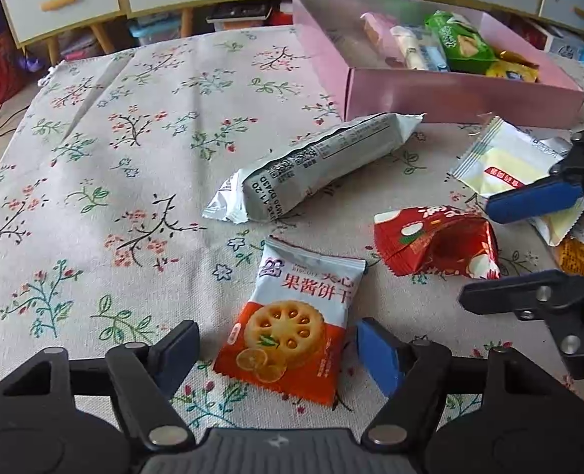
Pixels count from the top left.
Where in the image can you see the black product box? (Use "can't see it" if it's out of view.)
can't see it
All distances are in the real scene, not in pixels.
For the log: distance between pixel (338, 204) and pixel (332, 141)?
Somewhere around 0.036m.
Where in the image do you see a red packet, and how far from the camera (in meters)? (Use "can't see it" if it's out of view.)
(435, 246), 0.167m
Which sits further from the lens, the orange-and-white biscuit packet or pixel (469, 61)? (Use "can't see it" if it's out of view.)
I think pixel (469, 61).
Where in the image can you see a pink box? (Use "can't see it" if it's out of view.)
(455, 94)
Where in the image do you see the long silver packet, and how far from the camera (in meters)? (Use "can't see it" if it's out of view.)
(315, 166), 0.191m
